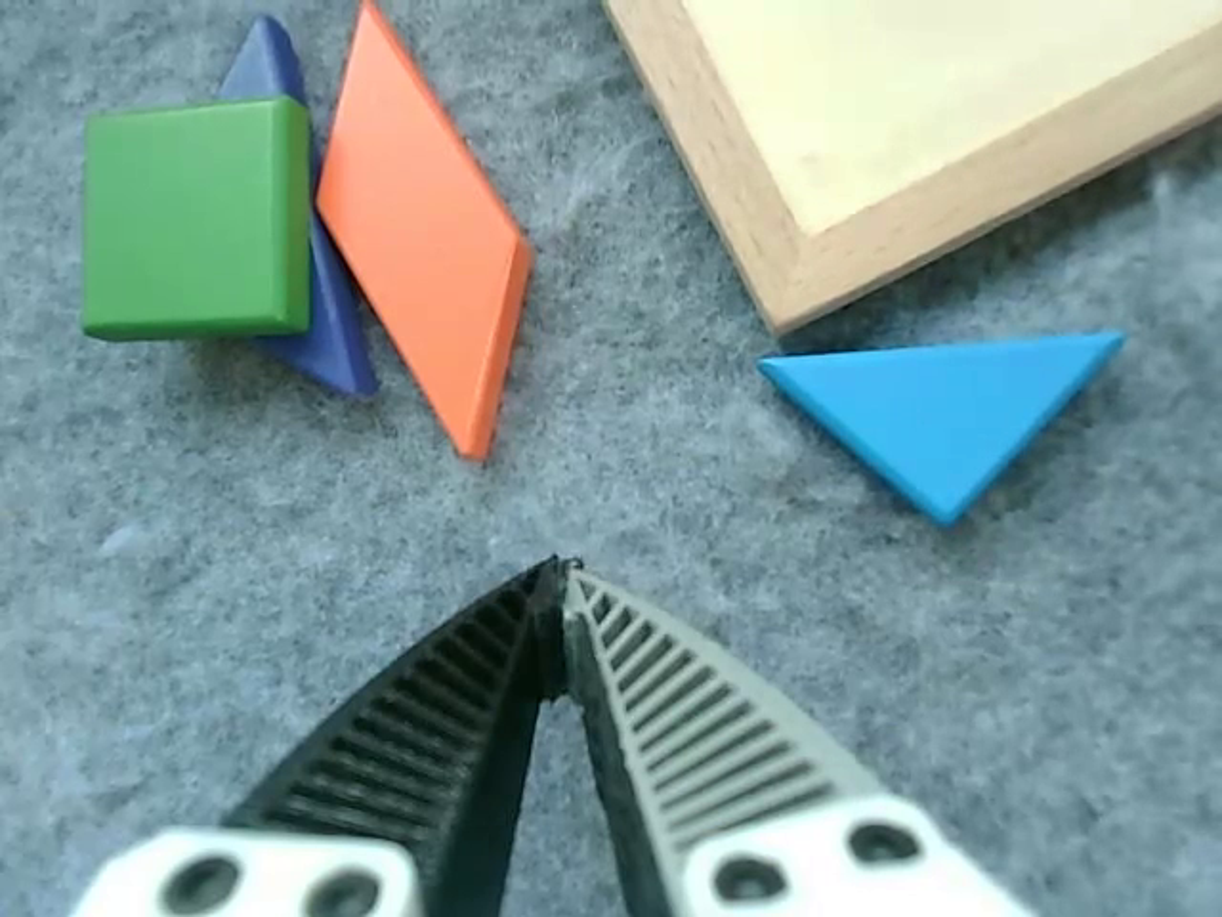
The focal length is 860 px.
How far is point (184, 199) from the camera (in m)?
0.13
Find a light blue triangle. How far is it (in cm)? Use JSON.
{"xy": [946, 411], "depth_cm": 11.3}
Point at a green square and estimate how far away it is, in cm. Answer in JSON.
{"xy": [195, 216], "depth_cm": 12.8}
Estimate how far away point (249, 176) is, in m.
0.13
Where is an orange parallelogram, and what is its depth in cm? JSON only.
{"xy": [424, 224], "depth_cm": 12.9}
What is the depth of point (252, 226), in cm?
12.6
